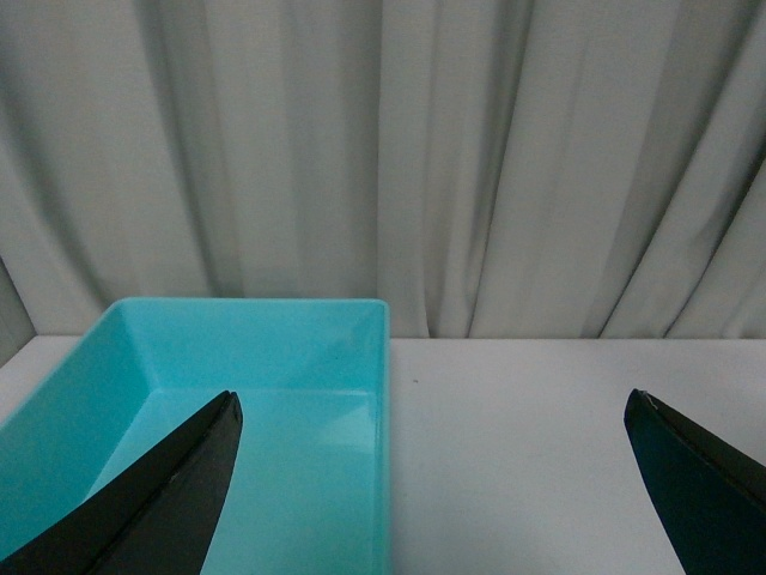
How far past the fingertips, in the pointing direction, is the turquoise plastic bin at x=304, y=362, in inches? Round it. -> 11 in
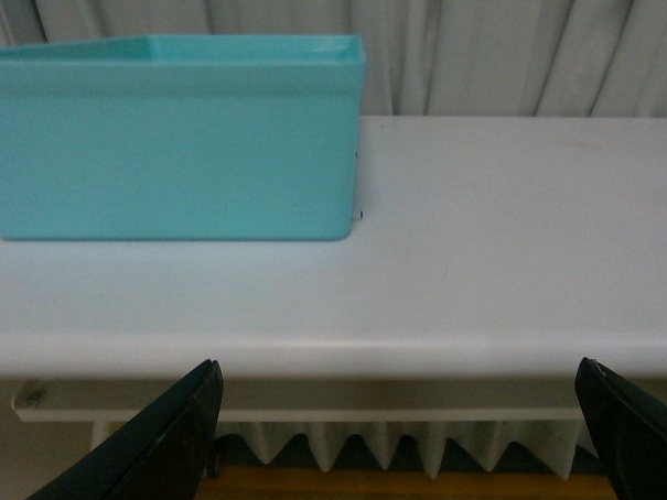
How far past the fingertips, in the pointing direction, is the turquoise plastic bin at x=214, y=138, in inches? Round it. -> 8 in
